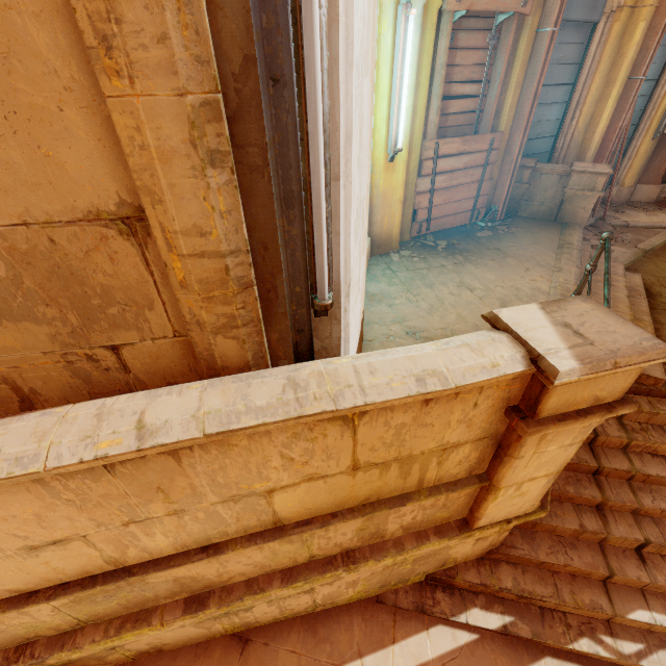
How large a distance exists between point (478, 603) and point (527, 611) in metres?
0.48

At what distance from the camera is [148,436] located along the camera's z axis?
141cm

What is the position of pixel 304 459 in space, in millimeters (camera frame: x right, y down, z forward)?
(-153, 677, 1783)

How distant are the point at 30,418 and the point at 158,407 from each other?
1.80ft

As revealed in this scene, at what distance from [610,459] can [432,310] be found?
262cm

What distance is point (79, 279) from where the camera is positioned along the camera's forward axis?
144cm

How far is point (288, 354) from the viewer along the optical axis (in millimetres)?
2227

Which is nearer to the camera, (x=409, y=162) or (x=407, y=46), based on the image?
(x=407, y=46)

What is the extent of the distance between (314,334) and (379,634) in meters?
3.30

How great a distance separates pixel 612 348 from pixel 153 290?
2.29 metres

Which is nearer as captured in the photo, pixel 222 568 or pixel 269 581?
pixel 222 568

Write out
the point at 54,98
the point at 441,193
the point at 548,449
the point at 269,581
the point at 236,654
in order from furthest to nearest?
the point at 441,193 → the point at 236,654 → the point at 269,581 → the point at 548,449 → the point at 54,98

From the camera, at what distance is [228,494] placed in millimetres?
1811

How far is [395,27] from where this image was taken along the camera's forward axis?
12.4 feet

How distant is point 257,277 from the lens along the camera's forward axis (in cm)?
186

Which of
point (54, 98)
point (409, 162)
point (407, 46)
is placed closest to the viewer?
point (54, 98)

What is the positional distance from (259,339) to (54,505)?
119cm

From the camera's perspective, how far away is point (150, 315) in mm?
1603

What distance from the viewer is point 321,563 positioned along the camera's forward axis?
257 cm

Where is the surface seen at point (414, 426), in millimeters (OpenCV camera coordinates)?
(453, 516, 1847)

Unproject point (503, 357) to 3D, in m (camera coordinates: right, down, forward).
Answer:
(0.88, 0.13, 1.73)

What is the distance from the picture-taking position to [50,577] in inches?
73.8

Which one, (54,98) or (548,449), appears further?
(548,449)
